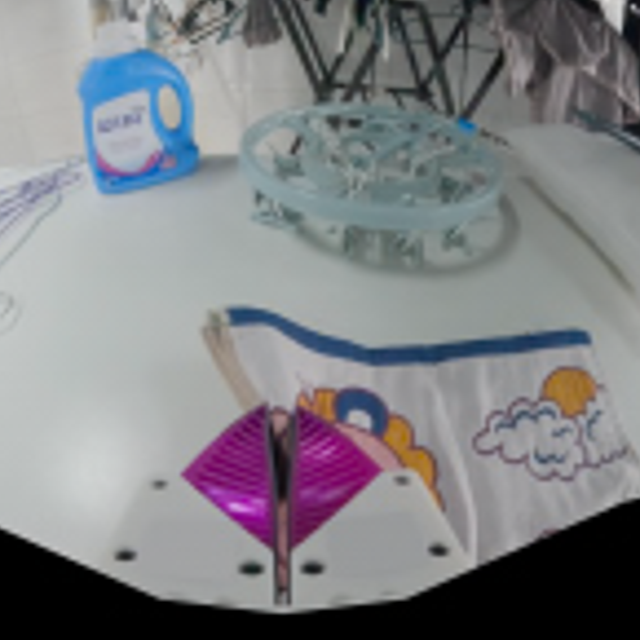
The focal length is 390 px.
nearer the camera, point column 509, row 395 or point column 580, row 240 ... point column 509, row 395
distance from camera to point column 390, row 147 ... 18.0 inches
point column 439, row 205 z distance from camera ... 12.9 inches
